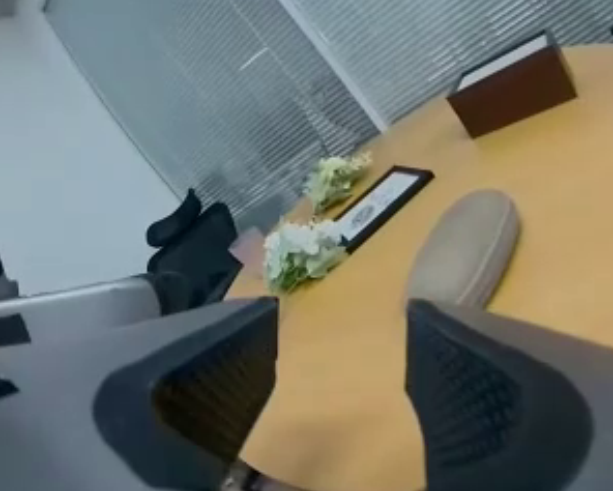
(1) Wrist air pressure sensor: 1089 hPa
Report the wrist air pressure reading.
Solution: 1089 hPa
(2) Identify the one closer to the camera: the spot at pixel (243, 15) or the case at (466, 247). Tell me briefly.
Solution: Going with the case at (466, 247).
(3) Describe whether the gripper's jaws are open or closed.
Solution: The gripper's jaws are open, with a gap between them.
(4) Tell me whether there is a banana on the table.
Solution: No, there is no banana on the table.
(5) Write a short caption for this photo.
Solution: Robot gripper over an office table
